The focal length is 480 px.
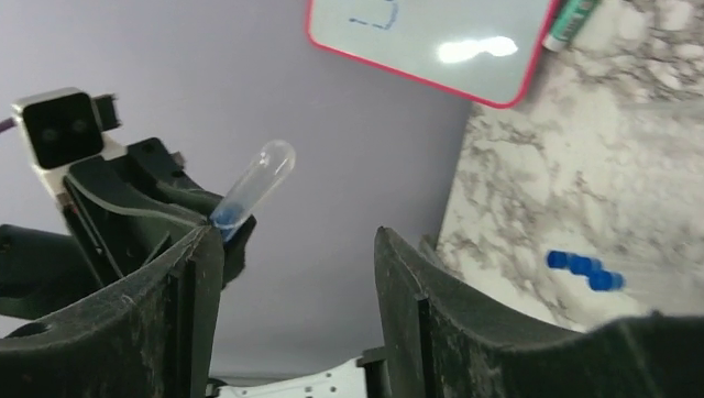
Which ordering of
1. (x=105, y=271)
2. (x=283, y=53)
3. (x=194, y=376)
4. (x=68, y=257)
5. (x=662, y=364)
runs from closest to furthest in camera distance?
1. (x=662, y=364)
2. (x=194, y=376)
3. (x=105, y=271)
4. (x=68, y=257)
5. (x=283, y=53)

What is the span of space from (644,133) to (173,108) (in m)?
0.556

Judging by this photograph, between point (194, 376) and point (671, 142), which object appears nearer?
point (194, 376)

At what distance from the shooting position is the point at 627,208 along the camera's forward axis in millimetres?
393

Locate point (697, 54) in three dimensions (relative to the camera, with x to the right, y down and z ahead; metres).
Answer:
(0.238, -0.100, 0.341)

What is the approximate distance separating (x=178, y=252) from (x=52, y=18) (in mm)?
635

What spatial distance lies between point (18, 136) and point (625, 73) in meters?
0.727

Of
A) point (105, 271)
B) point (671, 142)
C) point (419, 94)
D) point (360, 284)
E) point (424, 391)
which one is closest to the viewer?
point (424, 391)

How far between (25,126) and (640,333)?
12.08 inches

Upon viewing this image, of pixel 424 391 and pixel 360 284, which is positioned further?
pixel 360 284

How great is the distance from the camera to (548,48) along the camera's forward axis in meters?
0.507

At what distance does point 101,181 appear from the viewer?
246 mm

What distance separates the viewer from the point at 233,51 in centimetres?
63.7

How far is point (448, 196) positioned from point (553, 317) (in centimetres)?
33.0

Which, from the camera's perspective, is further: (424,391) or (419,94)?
(419,94)

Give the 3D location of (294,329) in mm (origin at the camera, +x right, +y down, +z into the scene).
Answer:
(-102, 225, 834)

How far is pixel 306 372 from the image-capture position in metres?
0.874

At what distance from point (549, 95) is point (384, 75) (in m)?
0.250

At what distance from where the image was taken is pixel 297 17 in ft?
2.077

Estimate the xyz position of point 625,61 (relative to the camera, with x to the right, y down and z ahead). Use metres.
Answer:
(0.224, -0.114, 0.404)

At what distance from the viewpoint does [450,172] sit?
76.1cm

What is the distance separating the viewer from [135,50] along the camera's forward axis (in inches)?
24.25

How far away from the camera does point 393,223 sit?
781 millimetres
